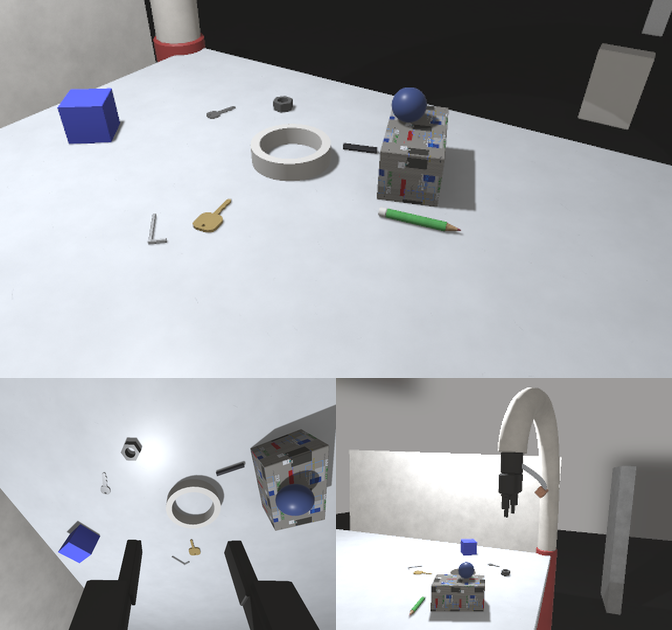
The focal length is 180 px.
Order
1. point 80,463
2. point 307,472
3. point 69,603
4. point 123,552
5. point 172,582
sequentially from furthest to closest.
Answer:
1. point 69,603
2. point 172,582
3. point 123,552
4. point 80,463
5. point 307,472

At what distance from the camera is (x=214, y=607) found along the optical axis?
24.34 inches

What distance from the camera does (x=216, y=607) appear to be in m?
0.615

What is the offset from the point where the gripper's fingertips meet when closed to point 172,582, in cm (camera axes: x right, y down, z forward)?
(0.5, 21.0, 43.4)

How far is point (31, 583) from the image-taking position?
554 millimetres

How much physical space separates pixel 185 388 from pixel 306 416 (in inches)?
6.50

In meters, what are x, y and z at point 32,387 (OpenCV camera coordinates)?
(-0.182, -0.157, 0.240)

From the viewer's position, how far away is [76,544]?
0.371 m

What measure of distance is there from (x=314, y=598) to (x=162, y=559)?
47.5 centimetres

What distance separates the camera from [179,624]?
743 millimetres

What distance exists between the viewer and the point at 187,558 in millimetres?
452

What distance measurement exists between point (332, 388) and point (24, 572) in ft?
2.583

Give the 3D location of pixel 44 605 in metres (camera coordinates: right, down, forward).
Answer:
(-0.415, 0.342, 0.599)

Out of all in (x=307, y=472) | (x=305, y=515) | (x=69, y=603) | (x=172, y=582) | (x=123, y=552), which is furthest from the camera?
(x=69, y=603)

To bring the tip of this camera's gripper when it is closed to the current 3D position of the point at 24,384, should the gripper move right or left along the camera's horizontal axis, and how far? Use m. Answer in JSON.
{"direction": "left", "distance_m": 0.201}

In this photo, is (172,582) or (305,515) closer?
(305,515)

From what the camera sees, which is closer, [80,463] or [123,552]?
[80,463]

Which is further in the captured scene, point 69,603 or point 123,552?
point 69,603

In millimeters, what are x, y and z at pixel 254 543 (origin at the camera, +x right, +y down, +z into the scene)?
(193, 87, 398)

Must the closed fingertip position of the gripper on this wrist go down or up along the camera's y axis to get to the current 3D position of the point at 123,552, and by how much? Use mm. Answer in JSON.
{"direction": "down", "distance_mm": 102}

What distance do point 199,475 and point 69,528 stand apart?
322mm

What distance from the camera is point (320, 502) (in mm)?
245

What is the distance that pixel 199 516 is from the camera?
0.356 meters

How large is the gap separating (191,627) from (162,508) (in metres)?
0.662

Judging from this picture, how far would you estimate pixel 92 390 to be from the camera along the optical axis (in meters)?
0.236

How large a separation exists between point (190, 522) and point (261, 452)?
17.0 centimetres

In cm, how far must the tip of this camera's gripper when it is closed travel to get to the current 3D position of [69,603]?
83.3
